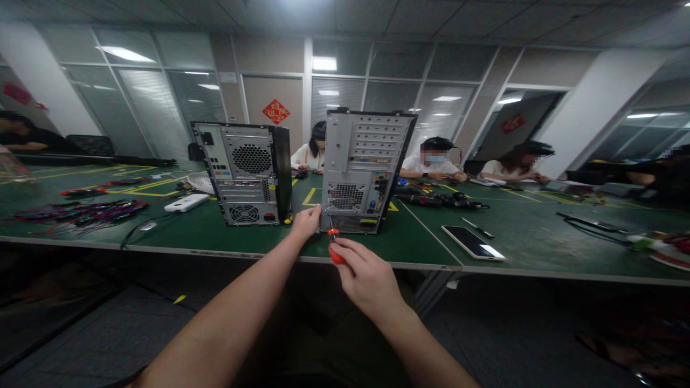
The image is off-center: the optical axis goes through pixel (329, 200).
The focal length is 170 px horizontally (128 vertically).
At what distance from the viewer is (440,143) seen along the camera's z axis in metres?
1.26

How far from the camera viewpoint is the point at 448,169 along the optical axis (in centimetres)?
141.3

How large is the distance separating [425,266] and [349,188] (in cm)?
30.6

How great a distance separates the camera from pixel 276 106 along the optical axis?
2.83 metres

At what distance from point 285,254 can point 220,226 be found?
301mm

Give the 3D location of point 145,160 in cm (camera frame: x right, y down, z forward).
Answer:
(-131.4, -37.9, 121.9)

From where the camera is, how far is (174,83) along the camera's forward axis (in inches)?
110.13

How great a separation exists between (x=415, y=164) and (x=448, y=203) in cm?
87.7

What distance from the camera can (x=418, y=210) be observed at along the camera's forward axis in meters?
0.70

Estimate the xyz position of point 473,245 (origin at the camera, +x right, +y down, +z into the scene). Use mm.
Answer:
(413, 169, 486)

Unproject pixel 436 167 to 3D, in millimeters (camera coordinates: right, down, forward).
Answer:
(925, -382, 1459)

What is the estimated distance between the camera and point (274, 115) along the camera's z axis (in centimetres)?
296.5

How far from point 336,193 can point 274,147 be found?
211 millimetres

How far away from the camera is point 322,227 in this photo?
498 mm

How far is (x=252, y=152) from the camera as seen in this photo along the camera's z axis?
0.40 m

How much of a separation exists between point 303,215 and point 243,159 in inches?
9.14

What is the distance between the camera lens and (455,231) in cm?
55.3
